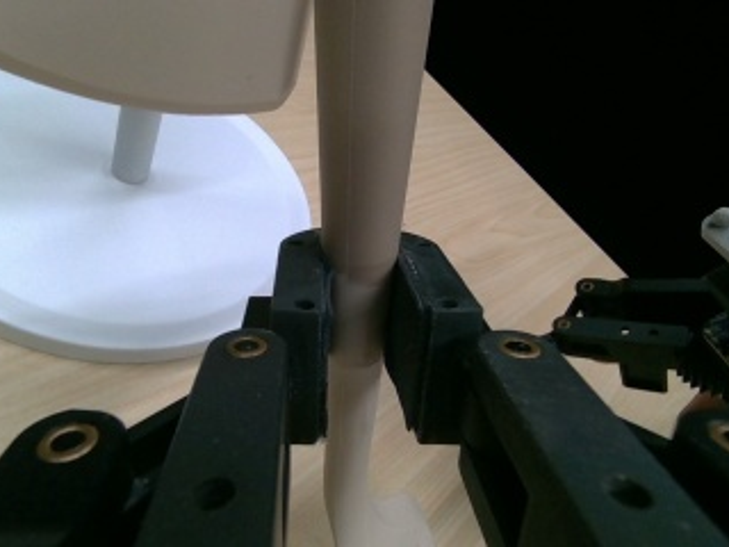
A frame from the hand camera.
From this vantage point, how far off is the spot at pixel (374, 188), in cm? 8.3 cm.
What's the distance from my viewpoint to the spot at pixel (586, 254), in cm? 49.3 cm.
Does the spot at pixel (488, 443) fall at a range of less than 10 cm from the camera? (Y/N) Y.
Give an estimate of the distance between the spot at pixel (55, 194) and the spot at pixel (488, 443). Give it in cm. 22.4 cm.
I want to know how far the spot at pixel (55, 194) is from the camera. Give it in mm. 218 mm.
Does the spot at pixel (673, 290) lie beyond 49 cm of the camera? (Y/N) N.
